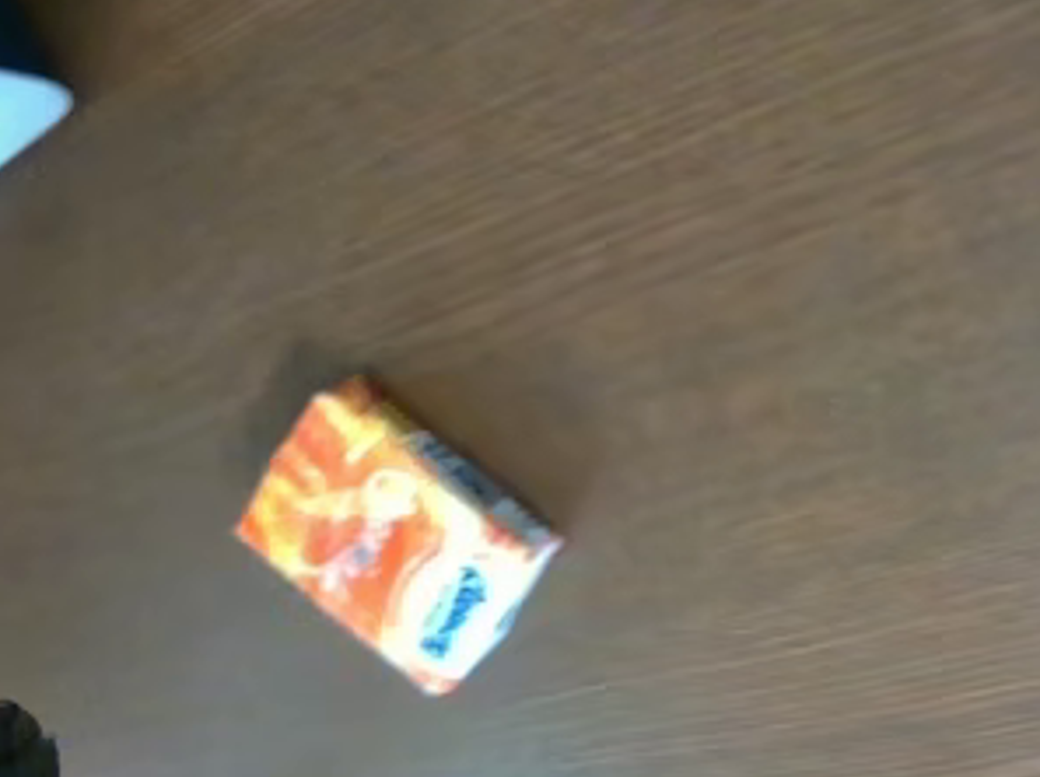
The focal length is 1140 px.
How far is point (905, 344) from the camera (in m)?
0.270
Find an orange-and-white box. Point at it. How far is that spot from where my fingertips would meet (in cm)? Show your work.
Where the fingertips would meet: pixel (593, 775), depth ≈ 9.5 cm
Orange-and-white box: pixel (383, 523), depth ≈ 30.1 cm
Ahead = object depth - fingertip depth = 30.1 - 9.5 = 20.6 cm
Right of the fingertips ≈ -5.6 cm
Down from the fingertips ≈ 0.9 cm
Total distance = sqrt(ahead^2 + right^2 + down^2) = sqrt(20.6^2 + (-5.6)^2 + 0.9^2) = 21.4 cm
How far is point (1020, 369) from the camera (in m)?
0.263
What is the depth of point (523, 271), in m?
0.298
